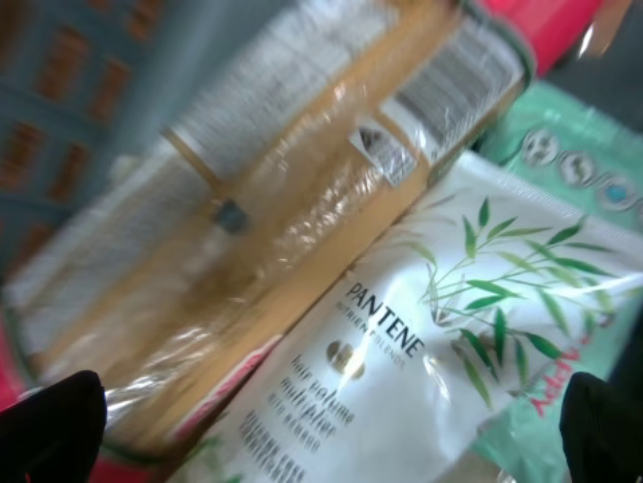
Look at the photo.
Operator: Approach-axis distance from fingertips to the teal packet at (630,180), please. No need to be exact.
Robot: about 8 centimetres
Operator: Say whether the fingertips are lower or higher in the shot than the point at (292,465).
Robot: higher
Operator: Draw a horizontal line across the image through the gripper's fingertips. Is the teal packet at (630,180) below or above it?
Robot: above
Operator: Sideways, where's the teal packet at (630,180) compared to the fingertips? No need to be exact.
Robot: right 11 centimetres
